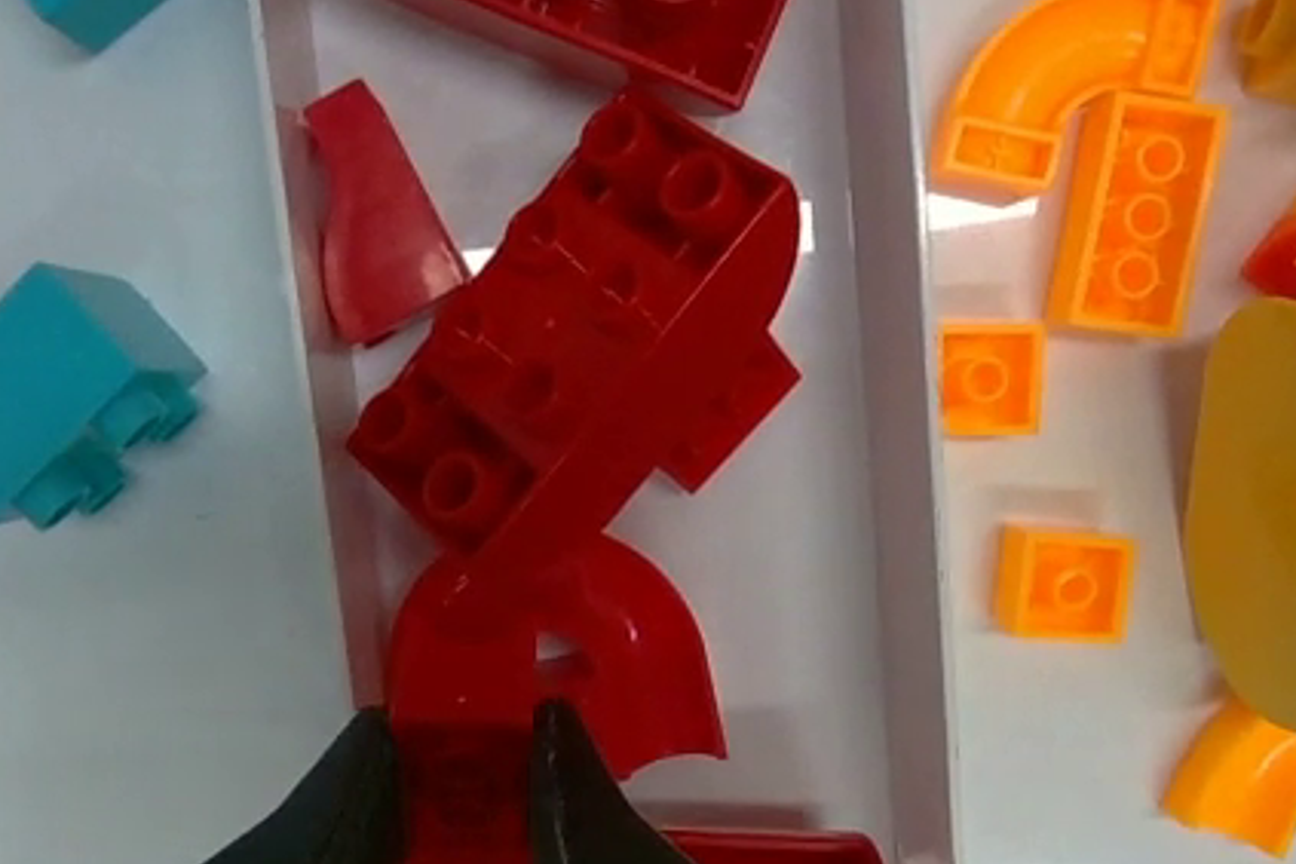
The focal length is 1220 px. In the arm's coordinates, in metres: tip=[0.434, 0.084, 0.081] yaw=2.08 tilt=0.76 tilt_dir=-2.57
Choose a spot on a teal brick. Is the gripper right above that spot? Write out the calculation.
Teal brick: at (68, 378)
Where the gripper would land: (472, 729)
Gap right in the picture ≈ -0.053 m
Gap up in the picture ≈ 0.044 m
Picture right, in the arm's axes = (cos(yaw), sin(yaw)) = (cos(2.08), sin(2.08)) = (-0.487, 0.873)
Picture up, in the arm's axes = (-sin(yaw), cos(yaw)) = (-0.873, -0.487)
Move = gap right × picture right + gap up × picture up = -0.053 × (-0.487, 0.873) + 0.044 × (-0.873, -0.487) = (-0.013, -0.068) m
Goal = tip + move = (0.434, 0.084) + (-0.013, -0.068) = (0.421, 0.016) m
Length of the move = √((-0.013)² + (-0.068)²) = 0.069 m
Lined up (within 0.02 m)? 0.069 ≥ 0.02, so no
